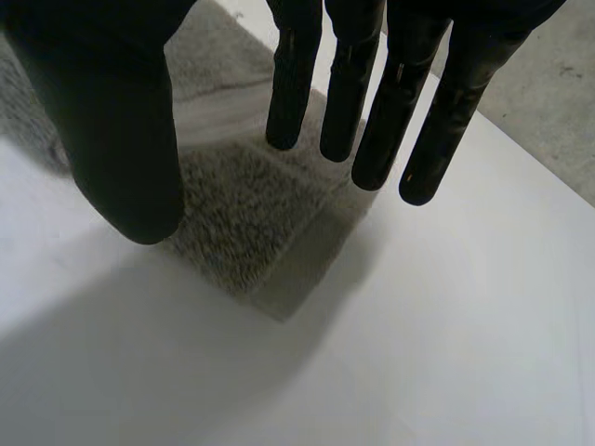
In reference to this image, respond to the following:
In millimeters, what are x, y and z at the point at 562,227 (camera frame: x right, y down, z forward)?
(345, 9, 466)

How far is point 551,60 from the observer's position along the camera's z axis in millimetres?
499

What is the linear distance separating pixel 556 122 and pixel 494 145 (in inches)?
3.99

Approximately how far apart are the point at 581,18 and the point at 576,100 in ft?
0.338

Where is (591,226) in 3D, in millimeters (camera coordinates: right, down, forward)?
(410, 9, 499)

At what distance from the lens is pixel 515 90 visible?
53.4 centimetres

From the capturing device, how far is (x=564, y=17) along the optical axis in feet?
1.560

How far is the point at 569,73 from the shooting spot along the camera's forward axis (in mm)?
495

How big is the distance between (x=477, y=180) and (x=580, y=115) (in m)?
0.209

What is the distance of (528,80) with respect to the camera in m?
0.521

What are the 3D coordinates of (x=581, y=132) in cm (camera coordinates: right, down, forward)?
(40.7, -12.4, 51.3)

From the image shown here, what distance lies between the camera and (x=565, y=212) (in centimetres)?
49.3

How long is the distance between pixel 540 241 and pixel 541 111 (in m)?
0.220

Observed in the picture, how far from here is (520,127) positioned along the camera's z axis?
55.0 cm

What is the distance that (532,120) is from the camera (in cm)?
53.8

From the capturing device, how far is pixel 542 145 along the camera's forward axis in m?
0.543

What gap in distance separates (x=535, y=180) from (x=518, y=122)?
3.95 inches
